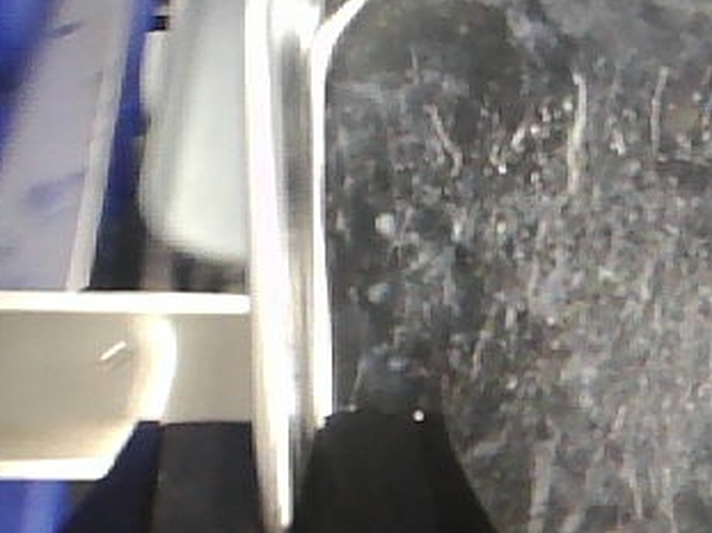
(1) Along the viewing direction, how far away is the spot at pixel [321, 140]?
a) 12.6 inches
b) 5.8 inches
c) 2.7 inches
Solution: b) 5.8 inches
(2) What is the direct line distance between the scratched rectangular stainless-steel tray at [665, 305] and the spot at pixel [321, 140]?
a) 2.8 inches
b) 2.0 inches
Solution: b) 2.0 inches
(3) The spot at pixel [559, 40] to the spot at pixel [372, 156], how far?
a) 1.3 inches
b) 0.7 inches
Solution: a) 1.3 inches
